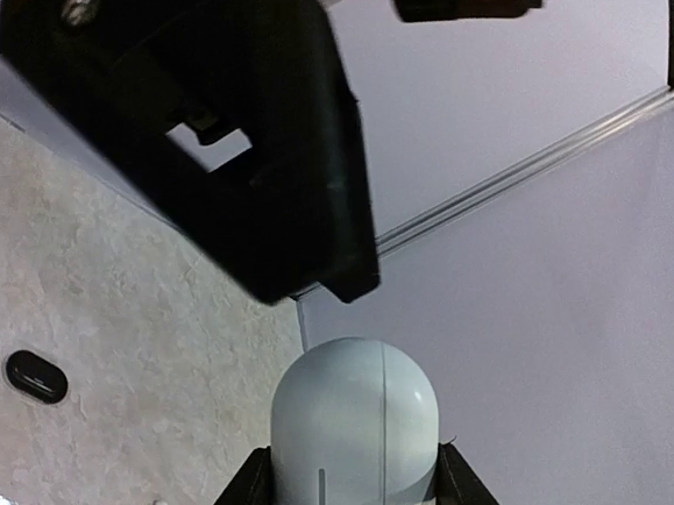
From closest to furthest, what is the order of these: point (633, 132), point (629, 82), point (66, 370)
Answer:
point (66, 370)
point (629, 82)
point (633, 132)

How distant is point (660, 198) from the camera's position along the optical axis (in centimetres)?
53.7

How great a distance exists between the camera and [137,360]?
425mm

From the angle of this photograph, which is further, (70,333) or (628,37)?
(628,37)

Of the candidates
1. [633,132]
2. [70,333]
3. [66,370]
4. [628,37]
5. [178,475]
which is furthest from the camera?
[633,132]

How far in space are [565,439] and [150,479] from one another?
0.560 meters

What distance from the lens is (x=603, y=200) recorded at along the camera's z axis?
1.971 feet

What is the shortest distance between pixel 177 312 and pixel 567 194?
689 millimetres

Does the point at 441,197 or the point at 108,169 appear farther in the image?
the point at 441,197

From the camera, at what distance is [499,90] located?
567 mm

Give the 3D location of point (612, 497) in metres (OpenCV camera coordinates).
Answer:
(0.395, 0.351, 0.396)

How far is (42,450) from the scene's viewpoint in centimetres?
26.5

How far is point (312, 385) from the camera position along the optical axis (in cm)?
8.2

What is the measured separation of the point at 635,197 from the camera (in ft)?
1.862

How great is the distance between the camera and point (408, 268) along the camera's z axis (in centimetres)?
76.5

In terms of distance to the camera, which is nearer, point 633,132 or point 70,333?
point 70,333

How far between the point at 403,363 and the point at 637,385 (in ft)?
1.939

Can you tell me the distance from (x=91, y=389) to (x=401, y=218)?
61.8 centimetres

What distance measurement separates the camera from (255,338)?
0.656 metres

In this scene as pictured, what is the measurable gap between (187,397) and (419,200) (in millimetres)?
535

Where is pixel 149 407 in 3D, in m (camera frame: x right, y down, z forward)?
(-0.219, 0.179, 0.404)

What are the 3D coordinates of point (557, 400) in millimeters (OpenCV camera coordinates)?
(335, 226, 513)

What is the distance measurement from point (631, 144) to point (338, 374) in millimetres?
810
